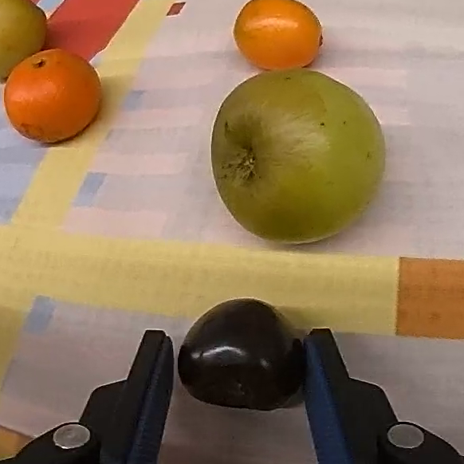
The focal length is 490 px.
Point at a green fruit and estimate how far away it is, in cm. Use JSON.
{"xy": [297, 143], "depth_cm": 11.7}
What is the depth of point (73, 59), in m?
0.184
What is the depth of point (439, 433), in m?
0.108
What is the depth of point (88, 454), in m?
0.074
